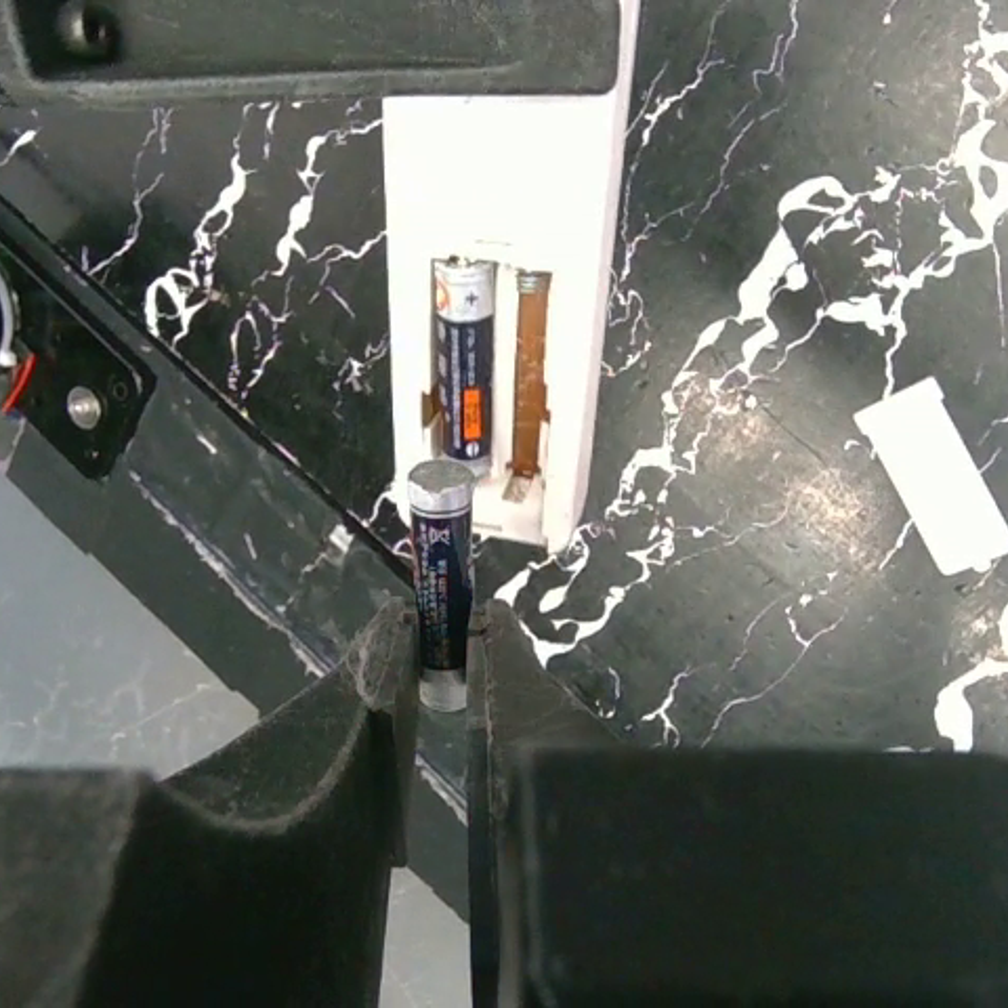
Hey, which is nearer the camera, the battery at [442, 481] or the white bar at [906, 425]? The battery
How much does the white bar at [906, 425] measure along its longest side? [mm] 64 mm
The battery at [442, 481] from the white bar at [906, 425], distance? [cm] 21.3 cm
